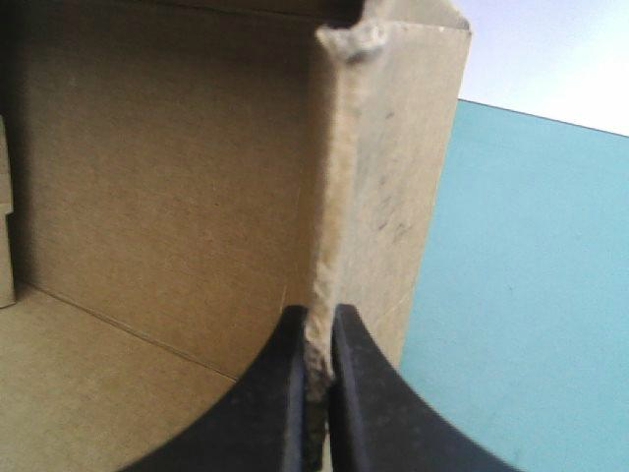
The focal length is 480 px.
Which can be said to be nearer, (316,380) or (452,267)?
(316,380)

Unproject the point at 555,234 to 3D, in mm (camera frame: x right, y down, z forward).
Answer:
(236, 21, 476)

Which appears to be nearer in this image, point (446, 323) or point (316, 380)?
point (316, 380)

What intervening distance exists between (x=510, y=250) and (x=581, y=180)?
0.358 feet

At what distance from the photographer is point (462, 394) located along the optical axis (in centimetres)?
42.2

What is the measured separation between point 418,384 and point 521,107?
0.327 metres

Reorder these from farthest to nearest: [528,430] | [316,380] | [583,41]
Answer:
[583,41]
[528,430]
[316,380]

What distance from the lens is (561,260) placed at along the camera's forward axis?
1.524ft

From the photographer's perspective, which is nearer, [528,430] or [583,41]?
[528,430]

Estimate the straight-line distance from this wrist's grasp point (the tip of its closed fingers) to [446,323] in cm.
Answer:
35.8

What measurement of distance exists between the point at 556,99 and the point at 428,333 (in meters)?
0.305

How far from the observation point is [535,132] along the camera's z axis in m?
0.533

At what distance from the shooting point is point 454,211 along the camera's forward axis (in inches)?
19.76

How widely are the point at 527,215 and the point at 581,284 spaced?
0.081 metres

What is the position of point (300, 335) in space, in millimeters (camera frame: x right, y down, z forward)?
(-3, 25, 100)

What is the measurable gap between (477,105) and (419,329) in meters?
0.270

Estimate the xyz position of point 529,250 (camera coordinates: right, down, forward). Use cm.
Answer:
(20.9, 3.6, 47.3)

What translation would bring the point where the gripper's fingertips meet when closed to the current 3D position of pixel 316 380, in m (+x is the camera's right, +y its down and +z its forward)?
(-0.001, 0.002, -0.021)

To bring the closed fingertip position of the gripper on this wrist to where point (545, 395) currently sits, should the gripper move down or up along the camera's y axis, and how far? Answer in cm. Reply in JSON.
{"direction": "down", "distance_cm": 12.2}

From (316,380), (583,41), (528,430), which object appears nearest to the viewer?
(316,380)

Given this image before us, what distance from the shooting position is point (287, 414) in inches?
2.90

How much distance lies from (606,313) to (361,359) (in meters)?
0.433

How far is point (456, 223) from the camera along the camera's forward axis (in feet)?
1.625

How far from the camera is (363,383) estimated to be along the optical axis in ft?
0.274

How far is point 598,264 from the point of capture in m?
0.458

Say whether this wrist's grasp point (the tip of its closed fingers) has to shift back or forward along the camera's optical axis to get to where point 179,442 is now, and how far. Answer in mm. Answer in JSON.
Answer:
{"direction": "back", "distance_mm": 57}

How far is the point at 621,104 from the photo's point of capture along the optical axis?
531 millimetres
